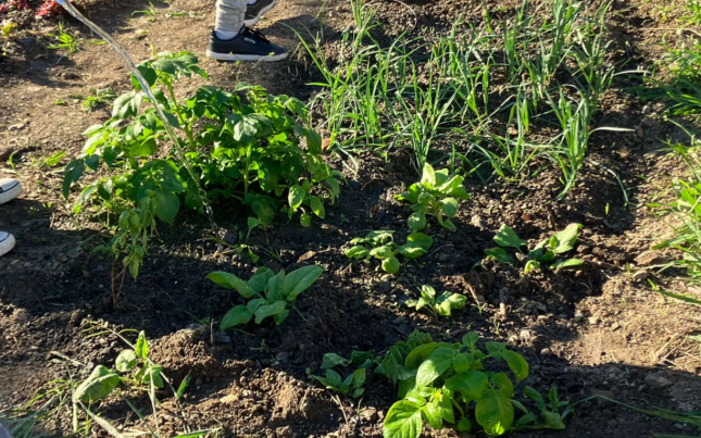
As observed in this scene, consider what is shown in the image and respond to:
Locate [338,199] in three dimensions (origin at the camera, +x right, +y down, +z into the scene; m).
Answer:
(-0.04, -0.06, 2.83)

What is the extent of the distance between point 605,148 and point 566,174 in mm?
318

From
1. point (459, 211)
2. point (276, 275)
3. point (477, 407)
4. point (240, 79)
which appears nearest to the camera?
point (477, 407)

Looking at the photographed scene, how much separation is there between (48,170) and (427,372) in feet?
5.31

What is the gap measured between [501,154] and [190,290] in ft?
4.06

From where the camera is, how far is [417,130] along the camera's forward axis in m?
2.97

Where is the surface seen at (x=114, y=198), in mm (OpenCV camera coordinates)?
(-697, -61, 2631)

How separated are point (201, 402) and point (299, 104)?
934 millimetres

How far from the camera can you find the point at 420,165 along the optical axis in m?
2.95

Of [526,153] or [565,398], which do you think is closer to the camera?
[565,398]

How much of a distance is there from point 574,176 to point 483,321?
2.21 ft

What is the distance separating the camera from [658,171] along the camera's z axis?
3.01 metres

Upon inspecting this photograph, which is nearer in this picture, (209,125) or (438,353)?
(438,353)

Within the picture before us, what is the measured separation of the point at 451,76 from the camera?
10.6 ft

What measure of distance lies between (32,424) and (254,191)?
39.3 inches

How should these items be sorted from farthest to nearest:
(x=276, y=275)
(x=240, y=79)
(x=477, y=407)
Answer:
(x=240, y=79)
(x=276, y=275)
(x=477, y=407)

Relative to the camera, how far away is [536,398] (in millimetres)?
2099

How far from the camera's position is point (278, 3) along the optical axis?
4141 mm

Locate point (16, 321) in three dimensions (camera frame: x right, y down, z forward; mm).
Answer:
(-862, 265, 2293)

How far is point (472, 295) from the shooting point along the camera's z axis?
8.17ft

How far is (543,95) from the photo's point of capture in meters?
3.12

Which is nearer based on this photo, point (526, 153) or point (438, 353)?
point (438, 353)

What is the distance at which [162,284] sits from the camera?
2449 millimetres
